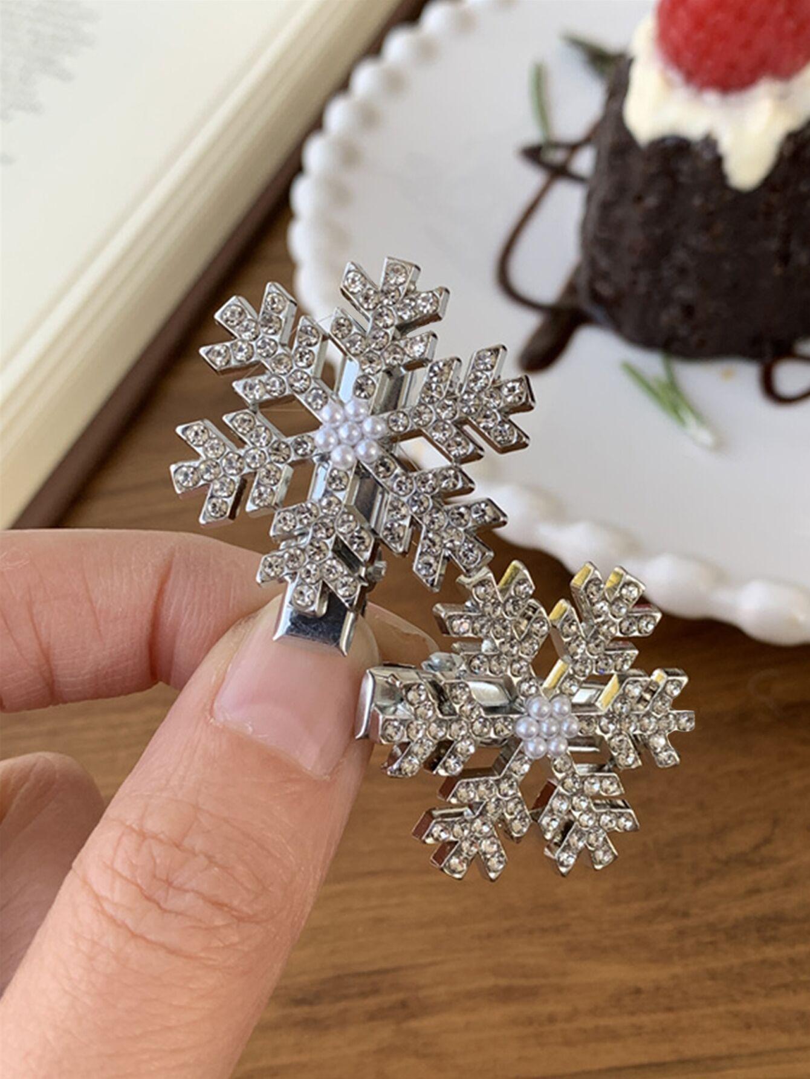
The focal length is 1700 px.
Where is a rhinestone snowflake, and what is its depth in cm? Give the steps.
Pixel: (353, 443)
Opposite edges: (320, 638), (388, 259)
Span in pixels = √((388 - 320)² + (638 - 259)²) = 385 px
Real span ≈ 3.8 cm
Distance = focal length · real span / span in pixels = 1700 · 3.8 / 385 = 16.8 cm
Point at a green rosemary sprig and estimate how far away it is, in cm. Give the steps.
Pixel: (673, 402)
Opposite edges: (625, 361), (716, 447)
Span in pixels = √((716 - 625)² + (447 - 361)²) = 125 px
Real span ≈ 2.0 cm
Distance = focal length · real span / span in pixels = 1700 · 2.0 / 125 = 27.2 cm
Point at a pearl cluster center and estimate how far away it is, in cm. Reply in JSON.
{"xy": [350, 433], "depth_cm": 16.7}
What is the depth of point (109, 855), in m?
0.165
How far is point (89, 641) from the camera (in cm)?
21.5
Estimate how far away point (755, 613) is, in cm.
22.8
